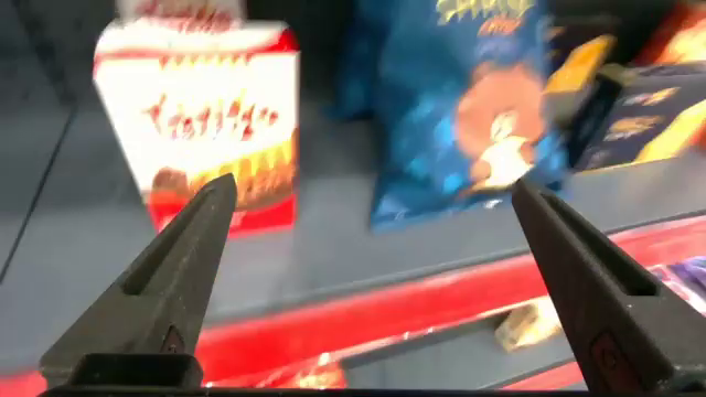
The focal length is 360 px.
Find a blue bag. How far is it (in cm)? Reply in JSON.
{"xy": [459, 106], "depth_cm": 27.3}
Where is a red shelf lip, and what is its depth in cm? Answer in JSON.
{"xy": [298, 340], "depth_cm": 24.2}
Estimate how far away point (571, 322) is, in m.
0.091
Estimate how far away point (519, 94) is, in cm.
28.2
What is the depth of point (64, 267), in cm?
24.9
